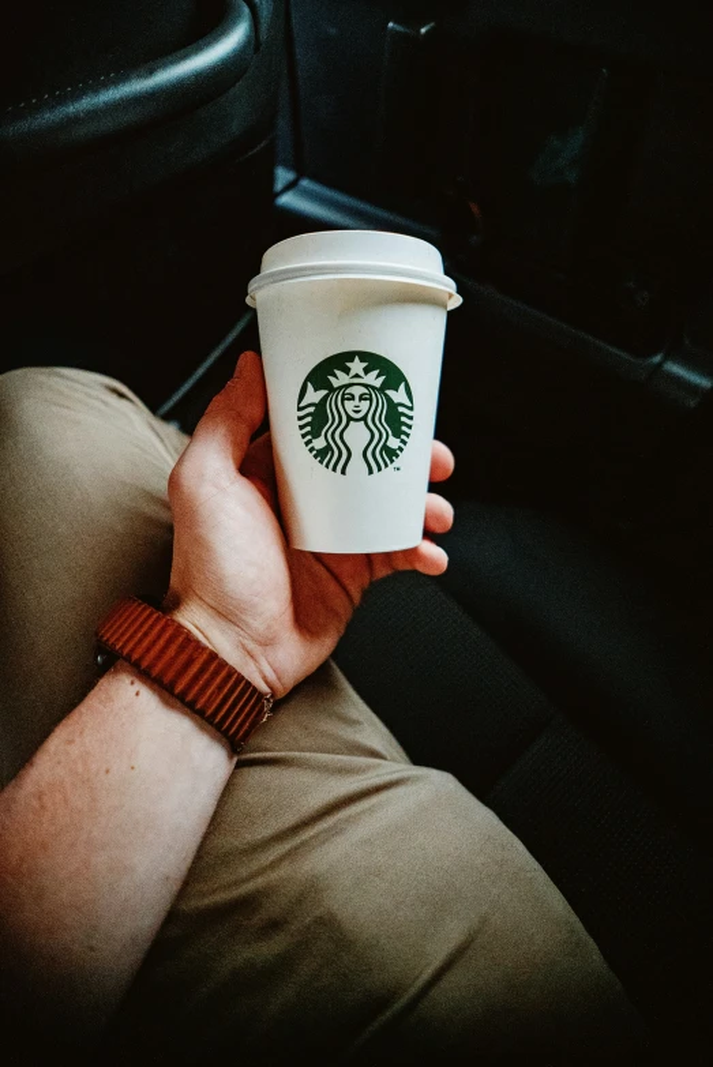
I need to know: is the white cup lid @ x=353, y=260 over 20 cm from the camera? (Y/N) Y
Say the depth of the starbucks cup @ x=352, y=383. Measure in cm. 38.8
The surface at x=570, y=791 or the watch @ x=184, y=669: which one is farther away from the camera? surface at x=570, y=791
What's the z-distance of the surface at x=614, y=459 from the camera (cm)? 56.9
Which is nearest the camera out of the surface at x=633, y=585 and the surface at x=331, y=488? surface at x=331, y=488
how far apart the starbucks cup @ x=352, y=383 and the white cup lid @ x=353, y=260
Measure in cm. 5.2
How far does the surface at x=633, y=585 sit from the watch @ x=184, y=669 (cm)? 31.4
